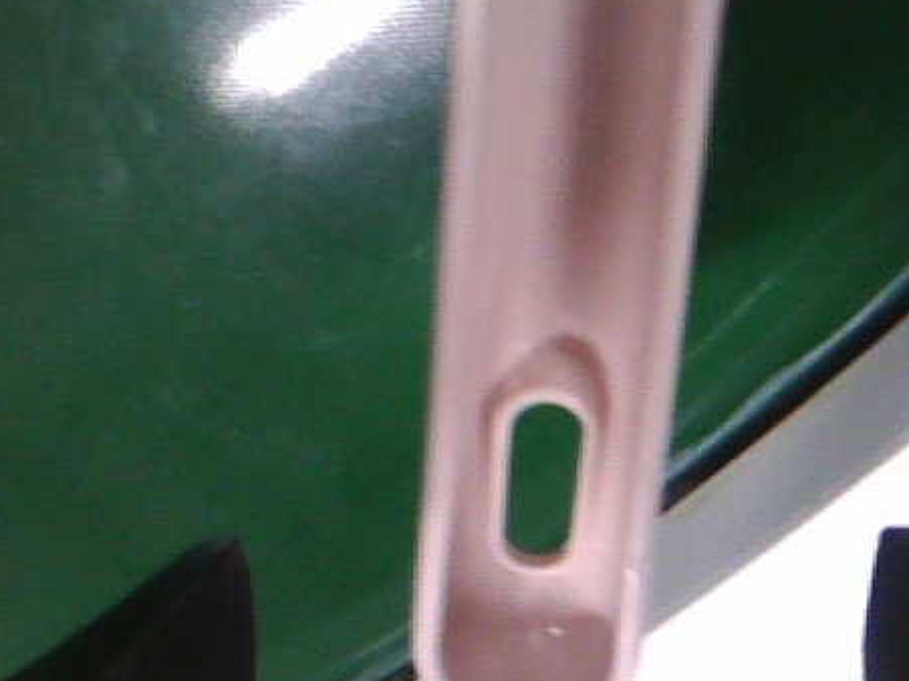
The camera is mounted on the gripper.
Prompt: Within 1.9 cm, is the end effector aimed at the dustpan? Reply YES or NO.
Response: NO

